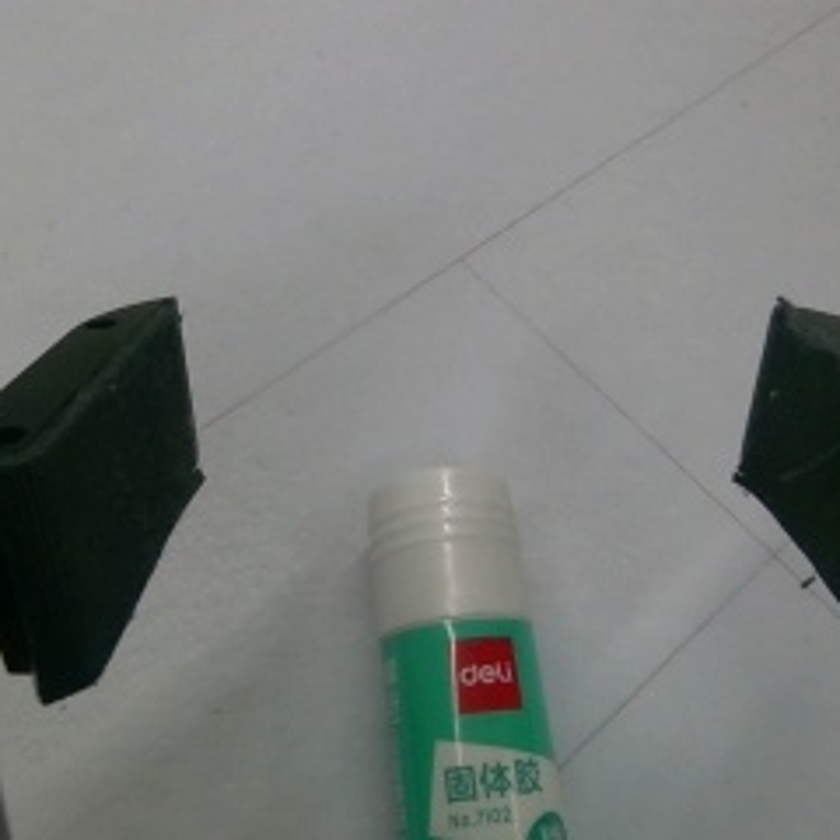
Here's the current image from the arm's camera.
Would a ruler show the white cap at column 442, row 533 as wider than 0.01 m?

Yes.

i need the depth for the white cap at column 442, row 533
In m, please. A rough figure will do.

Maybe 0.12 m.

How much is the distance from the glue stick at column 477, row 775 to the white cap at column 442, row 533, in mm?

Straight line: 35 mm.

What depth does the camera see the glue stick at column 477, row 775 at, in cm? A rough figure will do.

It's 10 cm away.

